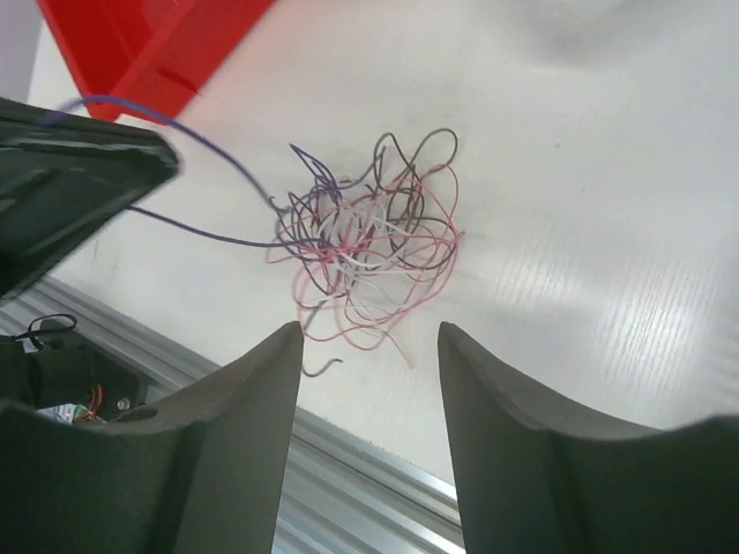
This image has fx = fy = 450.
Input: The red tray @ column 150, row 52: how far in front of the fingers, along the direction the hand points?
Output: Around 0.315 meters.
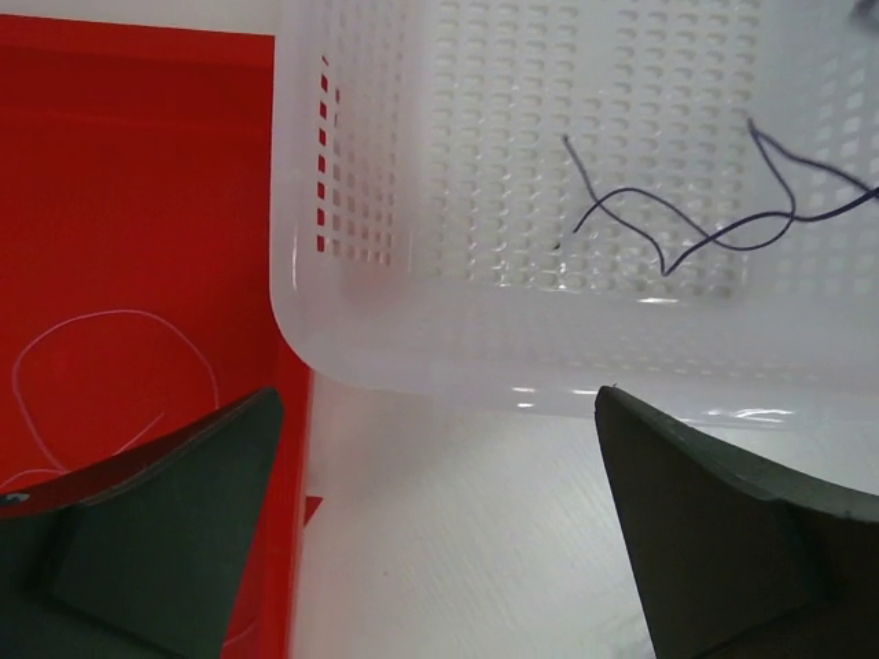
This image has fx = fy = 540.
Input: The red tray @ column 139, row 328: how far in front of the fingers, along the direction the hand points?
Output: Around 0.116 meters.
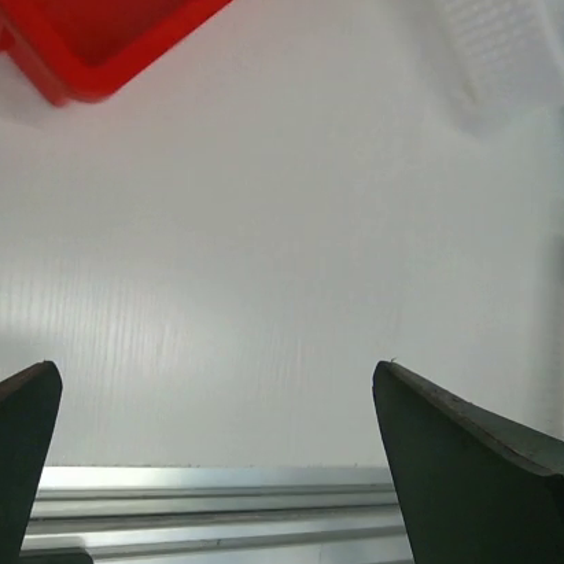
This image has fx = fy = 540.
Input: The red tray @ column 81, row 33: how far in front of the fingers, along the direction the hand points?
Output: Around 0.276 meters.
